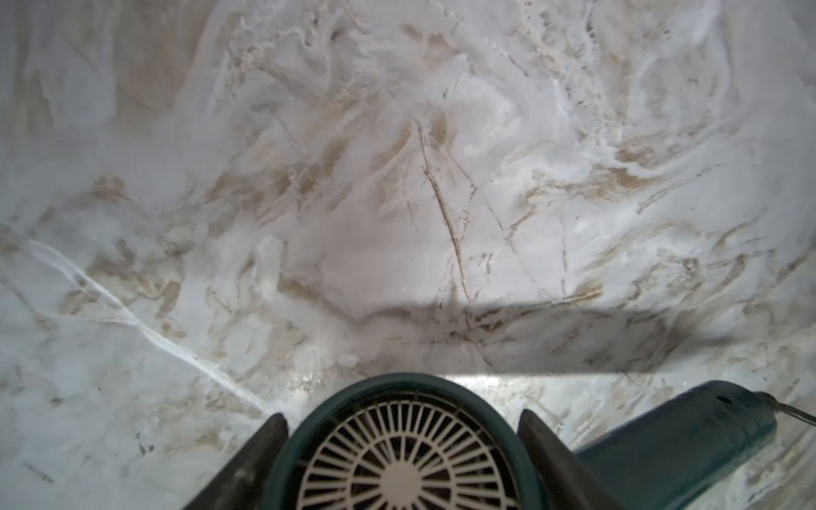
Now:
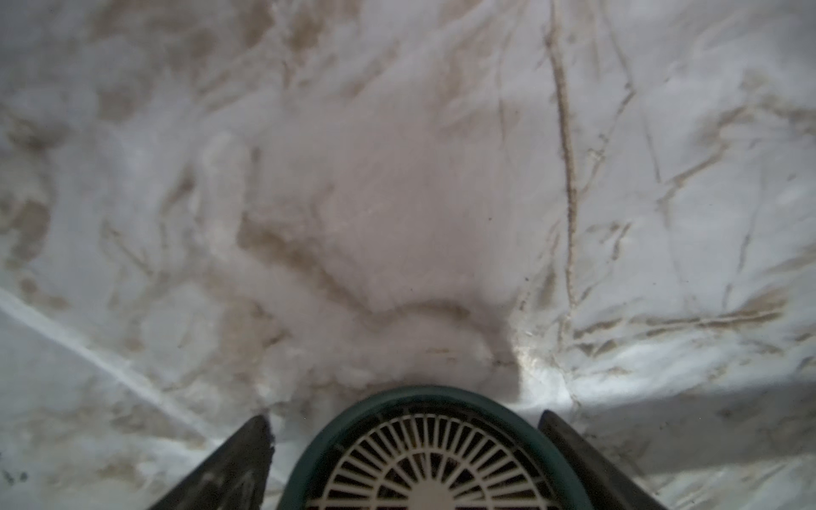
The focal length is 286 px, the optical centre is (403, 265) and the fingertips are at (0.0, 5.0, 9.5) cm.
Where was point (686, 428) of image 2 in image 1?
[566, 374]
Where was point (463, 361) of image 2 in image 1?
[412, 343]
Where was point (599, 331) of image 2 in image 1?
[490, 316]
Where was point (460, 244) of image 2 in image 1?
[398, 275]
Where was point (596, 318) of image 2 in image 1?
[486, 308]
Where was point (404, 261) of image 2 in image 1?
[368, 288]
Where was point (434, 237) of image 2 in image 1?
[383, 273]
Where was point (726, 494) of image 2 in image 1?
[610, 420]
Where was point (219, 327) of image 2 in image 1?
[268, 338]
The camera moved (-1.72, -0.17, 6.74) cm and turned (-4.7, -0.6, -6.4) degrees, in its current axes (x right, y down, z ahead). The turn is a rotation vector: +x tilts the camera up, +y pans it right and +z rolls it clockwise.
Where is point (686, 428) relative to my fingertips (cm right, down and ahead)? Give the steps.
Same point in image 1: (566, 374)
Lens distortion: small
With the camera's turn undone = (566, 374) rotated by (4.7, 0.6, 6.4) degrees = (553, 365)
Shift in x = 553 - 686 = -133 px
Pixels from centre = 553 - 403 = 150 px
Depth = (focal length * move right - pixels from centre * move ahead) / shift = (286 * (-1.72) - 150 * 6.74) / (-133) = (-491.92 - 1011) / (-133) = -1502.92 / (-133) = 11.3 cm
Right of the camera ≈ 11.2 cm
Down from the camera ≈ 6.0 cm
Offset = (right, down, depth) - fingertips = (11.2, 6.0, 11.3) - (0.0, 5.0, 9.5) = (11.2, 1.0, 1.8) cm
Between the fingers? no
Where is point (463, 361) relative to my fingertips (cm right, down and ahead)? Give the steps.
Same point in image 1: (412, 343)
Lens distortion: small
With the camera's turn undone = (412, 343) rotated by (4.7, 0.6, 6.4) degrees = (408, 319)
Shift in x = 408 - 463 = -55 px
Pixels from centre = 408 - 403 = 5 px
Depth = (focal length * move right - pixels from centre * move ahead) / shift = (286 * (-1.72) - 5 * 6.74) / (-55) = (-491.92 - 33.7) / (-55) = -525.62 / (-55) = 9.6 cm
Right of the camera ≈ 2.0 cm
Down from the camera ≈ 3.0 cm
Offset = (right, down, depth) - fingertips = (2.0, 3.0, 9.6) - (0.0, 5.0, 9.5) = (2.0, -2.0, 0.1) cm
Between the fingers? maybe
